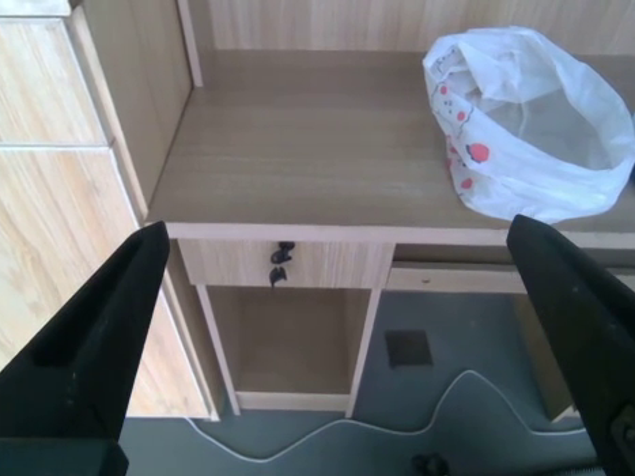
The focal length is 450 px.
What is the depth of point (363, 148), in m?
0.651
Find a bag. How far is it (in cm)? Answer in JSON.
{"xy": [526, 123], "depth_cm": 68.7}
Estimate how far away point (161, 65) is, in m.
0.594
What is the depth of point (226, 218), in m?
0.557
